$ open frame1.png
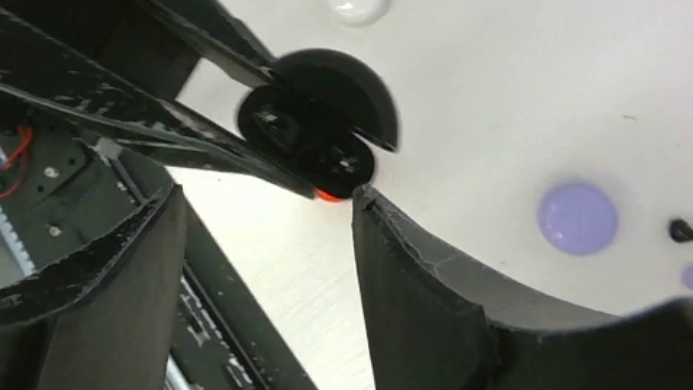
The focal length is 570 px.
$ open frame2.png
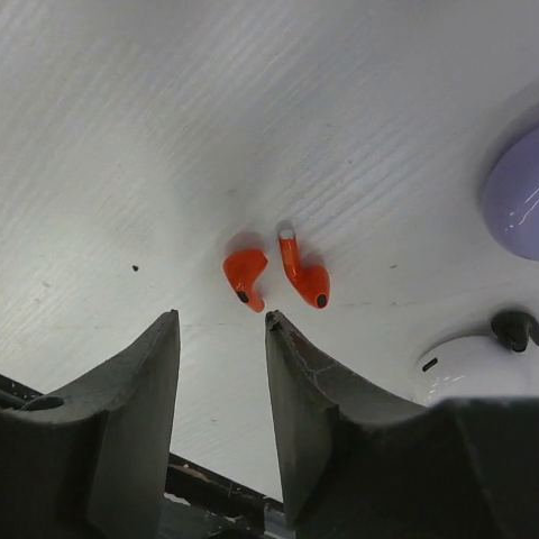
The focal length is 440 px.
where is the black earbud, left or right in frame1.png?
right
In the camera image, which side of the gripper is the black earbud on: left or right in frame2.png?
right
